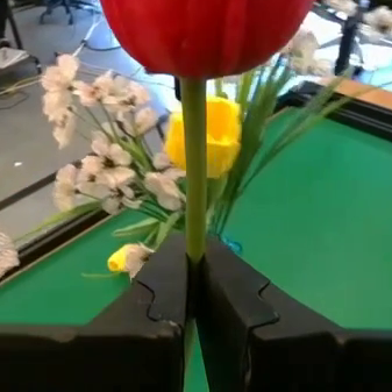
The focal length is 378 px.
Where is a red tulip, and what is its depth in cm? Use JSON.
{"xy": [207, 20], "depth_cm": 6.1}
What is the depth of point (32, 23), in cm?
429.6
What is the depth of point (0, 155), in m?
2.421
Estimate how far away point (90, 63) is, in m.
3.307
